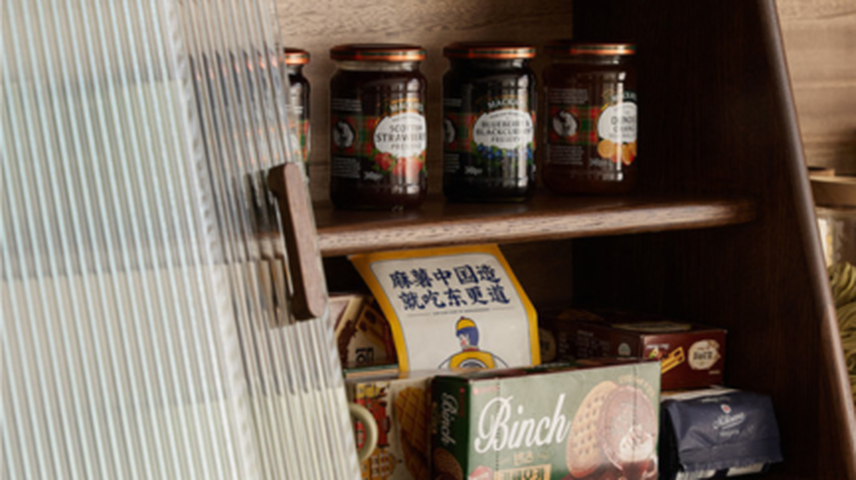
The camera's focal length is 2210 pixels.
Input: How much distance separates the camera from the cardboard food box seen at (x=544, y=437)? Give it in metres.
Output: 1.45
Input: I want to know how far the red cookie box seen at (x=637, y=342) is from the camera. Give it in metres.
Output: 1.53
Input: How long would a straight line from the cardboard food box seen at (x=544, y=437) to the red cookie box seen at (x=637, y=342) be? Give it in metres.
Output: 0.12
